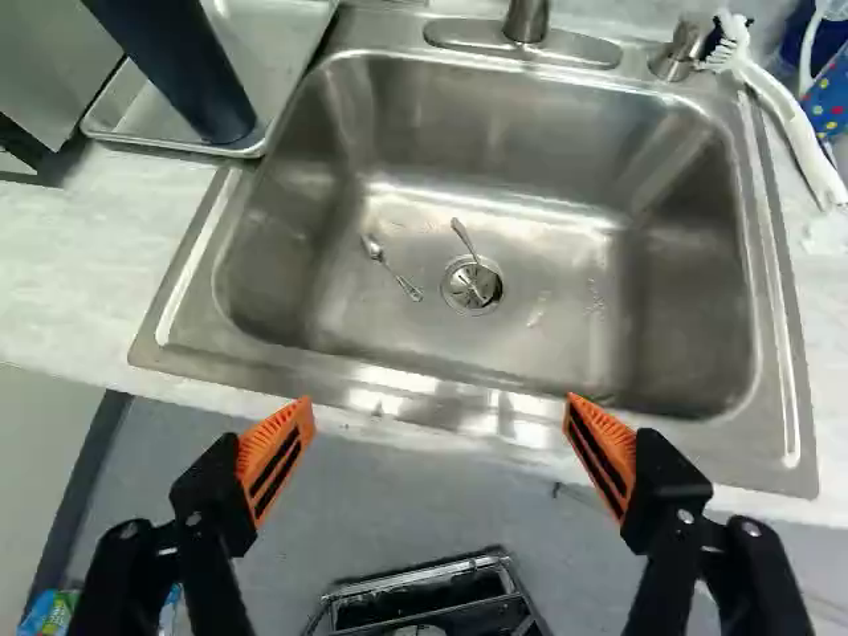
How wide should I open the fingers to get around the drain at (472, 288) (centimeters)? roughly 10.5 cm
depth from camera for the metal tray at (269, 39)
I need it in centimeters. roughly 41.8 cm
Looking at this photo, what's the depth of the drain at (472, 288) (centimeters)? roughly 54.5 cm
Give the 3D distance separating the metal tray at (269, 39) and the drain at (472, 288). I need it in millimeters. roughly 448 mm
